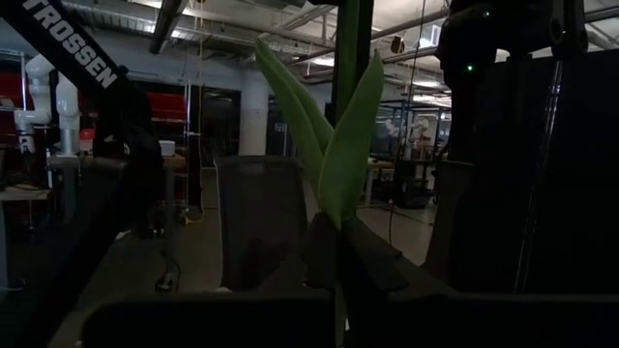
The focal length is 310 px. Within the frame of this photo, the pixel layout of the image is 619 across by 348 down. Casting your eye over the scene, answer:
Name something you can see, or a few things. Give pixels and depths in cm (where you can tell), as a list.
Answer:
- green flower stem (345, 58)
- leaf bases (334, 213): 10.0 cm

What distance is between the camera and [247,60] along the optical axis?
4.61 meters

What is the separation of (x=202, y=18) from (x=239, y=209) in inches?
161.88

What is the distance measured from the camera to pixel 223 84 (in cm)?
455.9

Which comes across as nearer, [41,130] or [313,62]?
[41,130]

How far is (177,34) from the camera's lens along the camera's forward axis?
430.2 cm

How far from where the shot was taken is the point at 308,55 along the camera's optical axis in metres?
4.94

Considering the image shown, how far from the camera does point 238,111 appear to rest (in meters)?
4.65

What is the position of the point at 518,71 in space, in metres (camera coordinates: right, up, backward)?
(0.277, 0.142, -0.414)

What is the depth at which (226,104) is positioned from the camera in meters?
4.59

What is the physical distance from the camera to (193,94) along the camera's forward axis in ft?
12.35

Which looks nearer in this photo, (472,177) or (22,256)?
(472,177)

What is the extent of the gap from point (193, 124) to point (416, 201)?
3297mm

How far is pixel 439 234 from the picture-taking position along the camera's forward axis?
655mm

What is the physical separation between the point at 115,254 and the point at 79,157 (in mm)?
1221

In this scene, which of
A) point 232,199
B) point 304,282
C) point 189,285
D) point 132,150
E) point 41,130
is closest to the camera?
point 304,282

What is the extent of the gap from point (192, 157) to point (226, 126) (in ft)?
3.71

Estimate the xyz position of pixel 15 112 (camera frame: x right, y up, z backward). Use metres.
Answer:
(-1.664, 0.362, -1.745)
